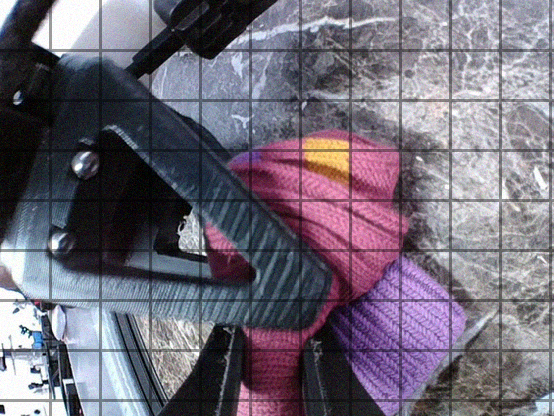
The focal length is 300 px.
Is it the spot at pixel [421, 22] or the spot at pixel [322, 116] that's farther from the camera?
The spot at pixel [322, 116]
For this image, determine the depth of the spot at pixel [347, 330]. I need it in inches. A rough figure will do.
3 inches
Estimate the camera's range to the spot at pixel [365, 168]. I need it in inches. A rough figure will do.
3 inches
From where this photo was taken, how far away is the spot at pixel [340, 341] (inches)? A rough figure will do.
3 inches
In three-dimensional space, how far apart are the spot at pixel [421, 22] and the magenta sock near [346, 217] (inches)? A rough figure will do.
3 inches
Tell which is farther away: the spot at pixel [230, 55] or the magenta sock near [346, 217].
The spot at pixel [230, 55]
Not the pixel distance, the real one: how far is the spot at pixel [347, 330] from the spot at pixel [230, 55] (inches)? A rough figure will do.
6 inches
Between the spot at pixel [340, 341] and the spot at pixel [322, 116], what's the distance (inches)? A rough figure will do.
3 inches
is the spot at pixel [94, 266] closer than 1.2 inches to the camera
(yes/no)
No
